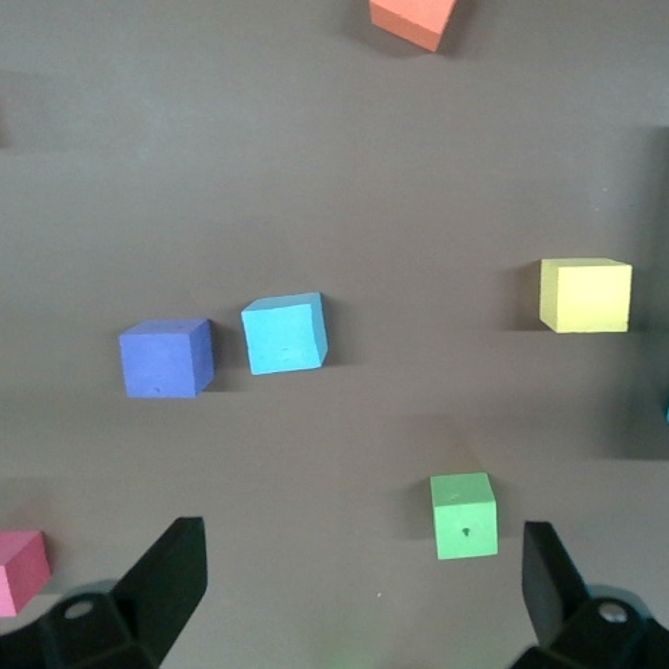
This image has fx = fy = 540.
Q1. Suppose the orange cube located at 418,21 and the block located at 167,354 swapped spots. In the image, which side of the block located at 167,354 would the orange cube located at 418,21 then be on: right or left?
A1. left

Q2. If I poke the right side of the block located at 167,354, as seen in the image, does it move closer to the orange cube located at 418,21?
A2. no

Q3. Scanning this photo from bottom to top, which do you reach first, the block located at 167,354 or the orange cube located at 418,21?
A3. the block

